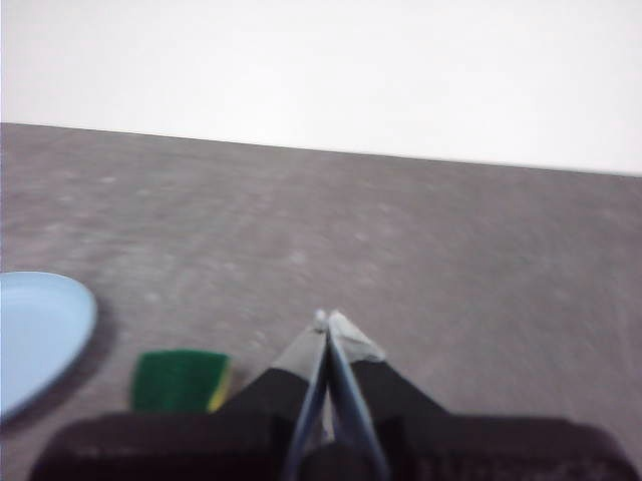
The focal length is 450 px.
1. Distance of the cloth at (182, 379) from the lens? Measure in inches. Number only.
12.7
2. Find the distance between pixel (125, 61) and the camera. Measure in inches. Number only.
31.7
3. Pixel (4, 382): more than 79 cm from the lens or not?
no
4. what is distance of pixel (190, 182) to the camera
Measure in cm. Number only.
68.6
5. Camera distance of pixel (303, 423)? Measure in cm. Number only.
8.5
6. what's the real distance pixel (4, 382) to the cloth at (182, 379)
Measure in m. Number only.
0.157
